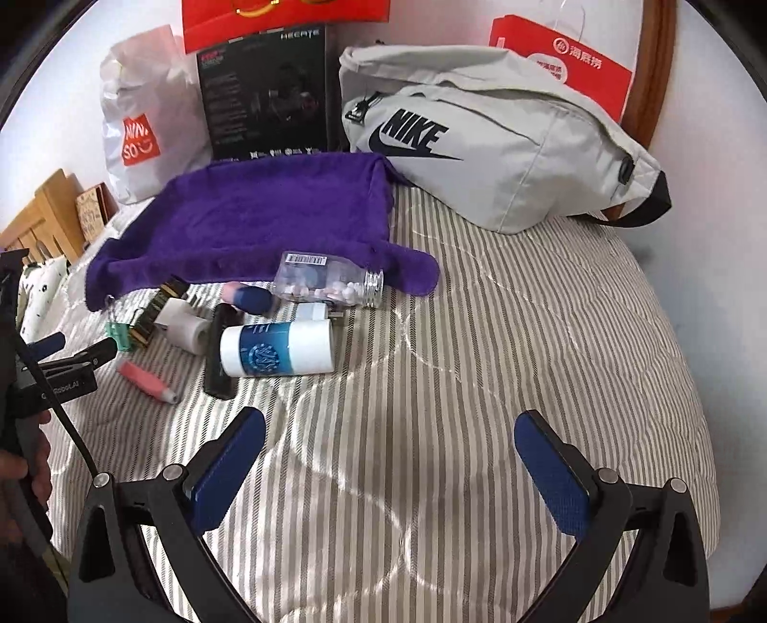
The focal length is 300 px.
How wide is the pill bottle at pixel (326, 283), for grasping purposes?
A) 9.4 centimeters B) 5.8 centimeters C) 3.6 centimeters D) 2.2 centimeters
C
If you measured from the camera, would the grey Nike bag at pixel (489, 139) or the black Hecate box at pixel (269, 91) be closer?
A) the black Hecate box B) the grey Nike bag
B
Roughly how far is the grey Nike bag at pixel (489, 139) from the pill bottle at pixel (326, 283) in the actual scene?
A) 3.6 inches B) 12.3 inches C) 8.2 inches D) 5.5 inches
C
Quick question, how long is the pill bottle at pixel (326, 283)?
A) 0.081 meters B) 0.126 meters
A
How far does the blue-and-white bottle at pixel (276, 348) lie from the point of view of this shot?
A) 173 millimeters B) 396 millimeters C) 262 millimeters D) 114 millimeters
A
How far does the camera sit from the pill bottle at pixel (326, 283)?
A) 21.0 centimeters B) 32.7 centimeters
A
